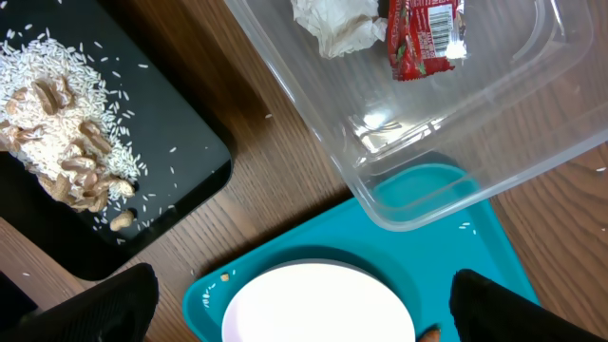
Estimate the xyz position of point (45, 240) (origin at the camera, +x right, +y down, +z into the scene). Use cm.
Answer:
(-22.0, 5.9, 25.9)

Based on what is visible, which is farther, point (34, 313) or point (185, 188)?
point (34, 313)

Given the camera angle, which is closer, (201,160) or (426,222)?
(426,222)

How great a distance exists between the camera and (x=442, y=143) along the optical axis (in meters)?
0.248

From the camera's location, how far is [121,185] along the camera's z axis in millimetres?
269

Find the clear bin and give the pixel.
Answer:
(494, 134)

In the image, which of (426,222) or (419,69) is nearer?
(426,222)

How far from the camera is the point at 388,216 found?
162 millimetres

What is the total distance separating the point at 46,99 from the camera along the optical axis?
0.239 meters

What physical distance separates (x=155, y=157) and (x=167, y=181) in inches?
0.94

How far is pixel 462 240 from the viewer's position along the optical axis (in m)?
0.277

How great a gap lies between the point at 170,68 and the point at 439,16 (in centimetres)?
19.9

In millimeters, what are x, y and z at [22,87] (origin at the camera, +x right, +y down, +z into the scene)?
(-224, -66, 242)

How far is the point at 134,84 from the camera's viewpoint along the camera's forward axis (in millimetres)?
243

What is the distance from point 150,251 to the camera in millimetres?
302

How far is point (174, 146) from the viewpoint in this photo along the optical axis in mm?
260

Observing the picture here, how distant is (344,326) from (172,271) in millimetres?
182

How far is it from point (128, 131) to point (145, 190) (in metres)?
0.054
